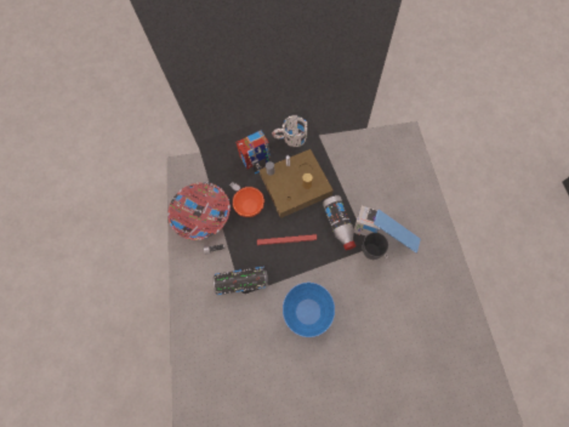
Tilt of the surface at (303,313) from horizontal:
1 degree
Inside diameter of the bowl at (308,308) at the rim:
124 millimeters
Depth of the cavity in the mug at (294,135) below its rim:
63 millimeters
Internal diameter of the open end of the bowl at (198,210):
158 millimeters
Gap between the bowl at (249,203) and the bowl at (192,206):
13 millimeters
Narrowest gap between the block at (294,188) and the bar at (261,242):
60 millimeters
